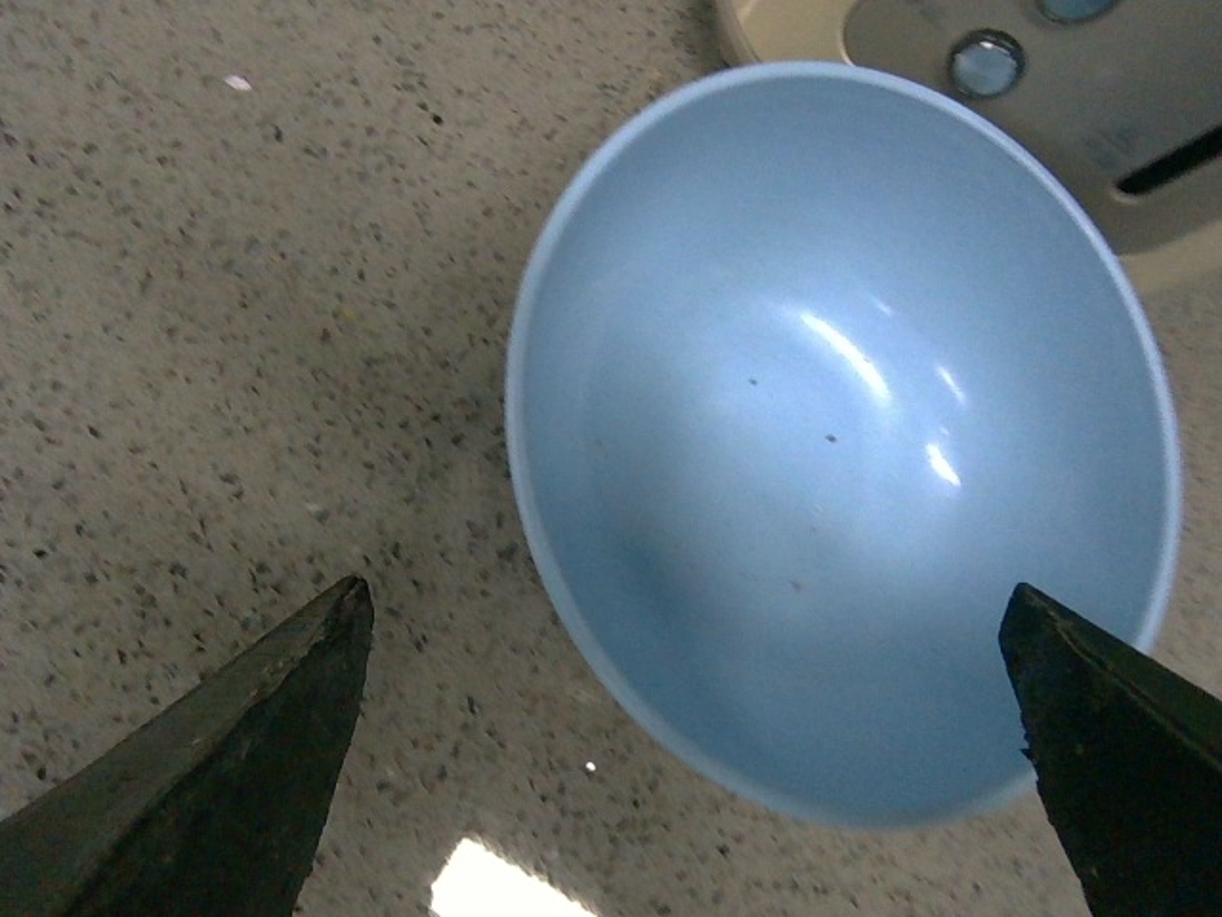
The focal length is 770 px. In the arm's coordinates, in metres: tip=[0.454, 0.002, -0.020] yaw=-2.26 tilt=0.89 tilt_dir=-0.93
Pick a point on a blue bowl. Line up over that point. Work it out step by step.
Blue bowl: pixel (837, 383)
Going straight down, the gripper lands at: (566, 652)
Error right in the image ≈ 0.062 m
Error up in the image ≈ 0.066 m
Image right, in the arm's axes = (cos(yaw), sin(yaw)) = (cos(-2.26), sin(-2.26)) = (-0.636, -0.772)
Image up, in the arm's axes = (-sin(yaw), cos(yaw)) = (0.772, -0.636)
Move = error right × image right + error up × image up = 0.062 × (-0.636, -0.772) + 0.066 × (0.772, -0.636) = (0.012, -0.090) m
Target = tip + move = (0.454, 0.002) + (0.012, -0.090) = (0.466, -0.088) m
Distance to move = √(0.012² + (-0.090)²) = 0.091 m
Lined up to begin with (within 0.02 m)? 0.091 ≥ 0.02, so no
